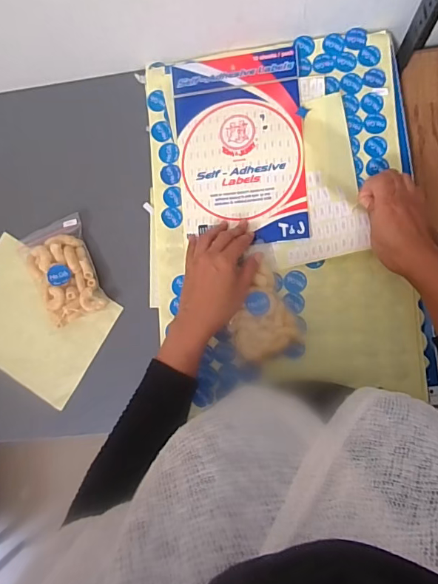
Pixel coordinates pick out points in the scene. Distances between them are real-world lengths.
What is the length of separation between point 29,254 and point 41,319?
8.8cm

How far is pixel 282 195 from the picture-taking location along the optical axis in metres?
0.548

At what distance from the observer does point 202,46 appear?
0.560m

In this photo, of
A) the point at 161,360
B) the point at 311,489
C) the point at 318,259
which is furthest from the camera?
the point at 318,259

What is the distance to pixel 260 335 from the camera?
20.38 inches

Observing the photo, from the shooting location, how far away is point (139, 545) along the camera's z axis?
0.254 m

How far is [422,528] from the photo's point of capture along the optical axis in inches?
9.45

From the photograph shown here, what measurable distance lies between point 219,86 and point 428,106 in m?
0.282

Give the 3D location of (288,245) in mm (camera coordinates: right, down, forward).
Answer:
(89, -59, 543)

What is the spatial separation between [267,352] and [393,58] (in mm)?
411

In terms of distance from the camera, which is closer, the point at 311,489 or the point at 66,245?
the point at 311,489

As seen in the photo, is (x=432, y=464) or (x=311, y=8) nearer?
(x=432, y=464)

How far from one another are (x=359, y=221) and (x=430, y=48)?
0.271 meters

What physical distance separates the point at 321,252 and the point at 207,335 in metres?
0.183

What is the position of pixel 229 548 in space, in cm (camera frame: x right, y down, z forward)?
(0.6, 14.6, 24.4)

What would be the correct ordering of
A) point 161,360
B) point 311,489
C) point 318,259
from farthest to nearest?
point 318,259
point 161,360
point 311,489

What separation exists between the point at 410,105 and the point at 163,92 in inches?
13.12

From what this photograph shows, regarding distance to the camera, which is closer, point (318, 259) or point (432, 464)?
point (432, 464)

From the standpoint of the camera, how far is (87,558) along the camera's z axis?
0.279 metres

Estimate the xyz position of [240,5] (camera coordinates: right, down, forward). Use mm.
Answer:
(25, -331, 493)

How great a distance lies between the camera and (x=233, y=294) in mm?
490

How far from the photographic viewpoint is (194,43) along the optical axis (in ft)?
1.822

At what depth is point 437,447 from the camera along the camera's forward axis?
0.282 m
